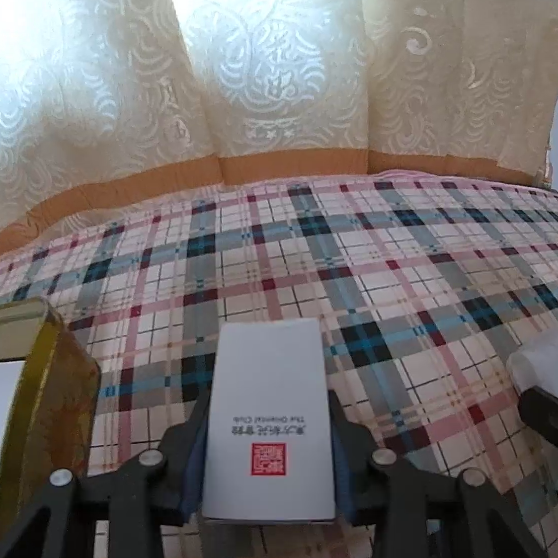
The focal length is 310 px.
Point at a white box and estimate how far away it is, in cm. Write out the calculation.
Location: (268, 420)
Endpoints: (207, 426), (329, 419)
Apparent size = sqrt((329 - 207)**2 + (426 - 419)**2) = 122 px
Physical size ~ 4.0 cm
Distance = focal length * physical size / apparent size = 310 * 4.0 / 122 = 10.2 cm
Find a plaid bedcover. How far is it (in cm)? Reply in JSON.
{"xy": [426, 279], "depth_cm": 17.9}
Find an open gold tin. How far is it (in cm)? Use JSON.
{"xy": [44, 409], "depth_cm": 9.3}
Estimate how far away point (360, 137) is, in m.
0.247
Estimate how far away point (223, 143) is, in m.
0.241
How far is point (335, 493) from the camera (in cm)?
8.1
